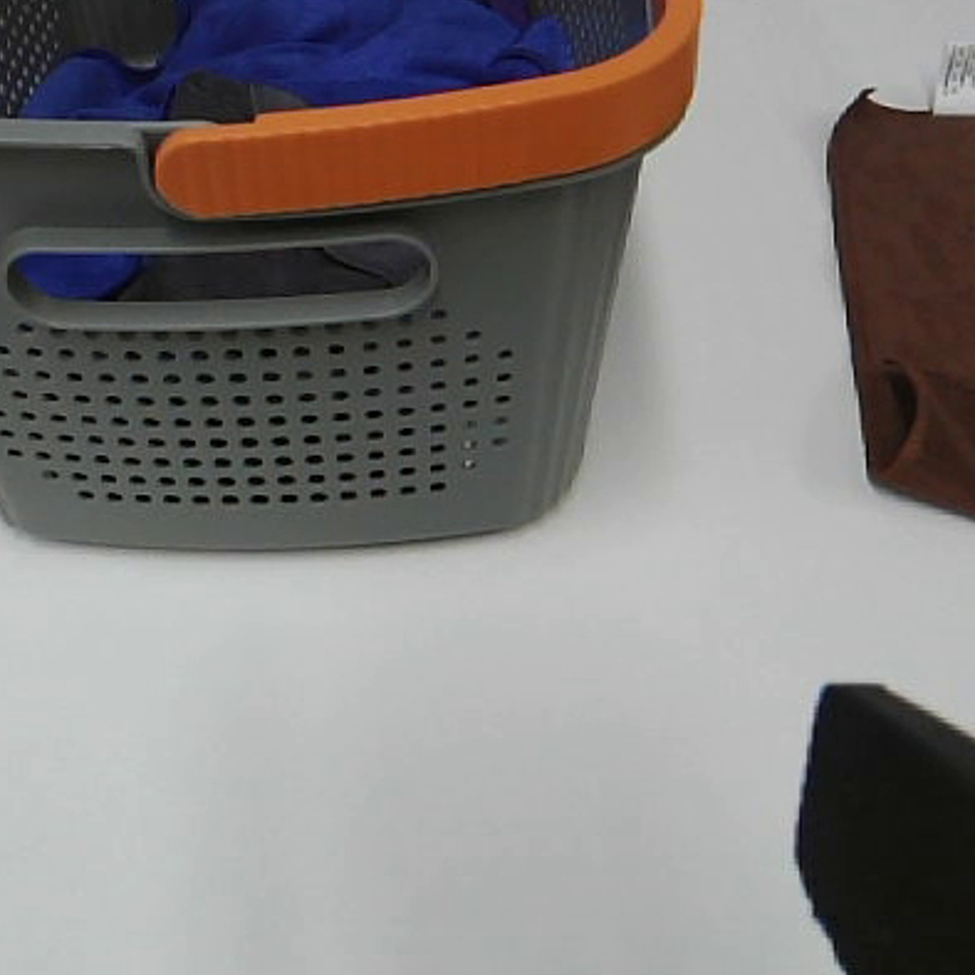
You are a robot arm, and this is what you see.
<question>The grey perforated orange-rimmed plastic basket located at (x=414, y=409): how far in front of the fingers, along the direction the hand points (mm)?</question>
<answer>267</answer>
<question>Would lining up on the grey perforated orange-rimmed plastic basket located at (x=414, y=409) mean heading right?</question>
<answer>Yes</answer>
